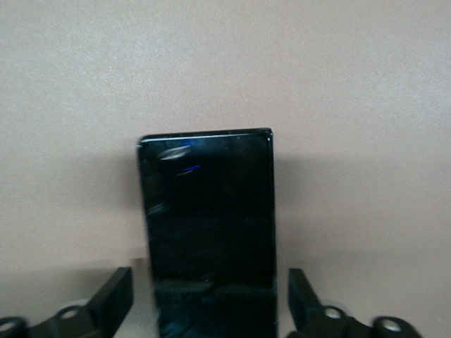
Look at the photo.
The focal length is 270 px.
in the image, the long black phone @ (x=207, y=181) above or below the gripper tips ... above
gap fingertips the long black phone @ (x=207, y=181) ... 7 centimetres
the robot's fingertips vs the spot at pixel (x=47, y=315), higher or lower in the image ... higher
